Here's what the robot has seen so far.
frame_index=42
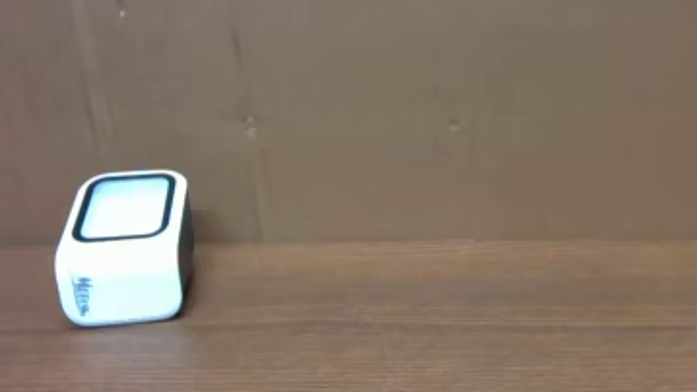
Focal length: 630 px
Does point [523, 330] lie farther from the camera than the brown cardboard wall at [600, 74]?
Nope.
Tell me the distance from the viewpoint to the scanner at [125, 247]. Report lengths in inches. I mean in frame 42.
20.1
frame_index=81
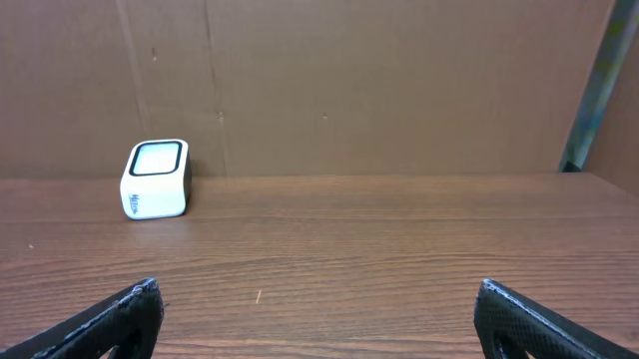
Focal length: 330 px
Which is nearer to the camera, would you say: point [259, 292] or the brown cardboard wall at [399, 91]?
point [259, 292]
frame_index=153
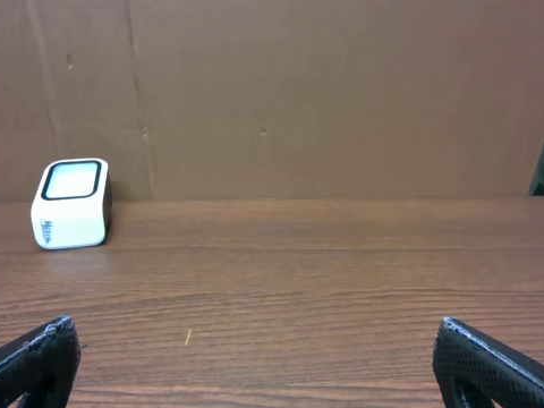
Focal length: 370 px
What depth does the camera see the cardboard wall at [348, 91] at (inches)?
23.2
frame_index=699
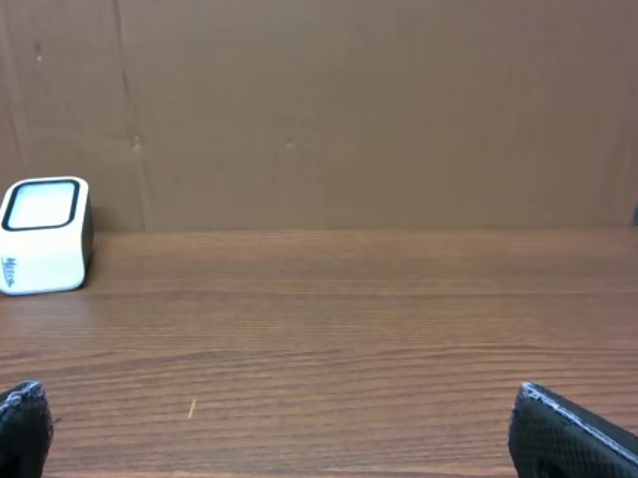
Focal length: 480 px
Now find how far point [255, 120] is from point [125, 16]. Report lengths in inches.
7.5
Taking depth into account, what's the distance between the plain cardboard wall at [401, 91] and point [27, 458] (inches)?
22.8
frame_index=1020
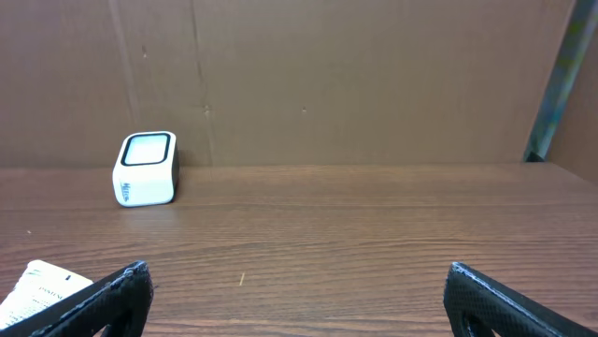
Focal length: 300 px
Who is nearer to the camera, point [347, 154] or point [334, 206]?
point [334, 206]
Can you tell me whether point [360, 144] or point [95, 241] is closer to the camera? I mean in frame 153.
point [95, 241]
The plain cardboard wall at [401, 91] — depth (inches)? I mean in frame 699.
23.4
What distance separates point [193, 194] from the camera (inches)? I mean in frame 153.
25.4
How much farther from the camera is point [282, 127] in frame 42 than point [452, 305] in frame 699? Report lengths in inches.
5.4
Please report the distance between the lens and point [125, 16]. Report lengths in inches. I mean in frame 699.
20.6
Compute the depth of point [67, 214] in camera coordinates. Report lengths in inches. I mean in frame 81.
20.0
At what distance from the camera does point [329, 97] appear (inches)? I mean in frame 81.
23.4
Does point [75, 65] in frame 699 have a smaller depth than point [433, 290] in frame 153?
Nope.
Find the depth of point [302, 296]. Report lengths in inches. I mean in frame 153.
16.1
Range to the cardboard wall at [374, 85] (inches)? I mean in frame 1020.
23.3
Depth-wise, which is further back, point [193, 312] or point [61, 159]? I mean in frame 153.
point [61, 159]
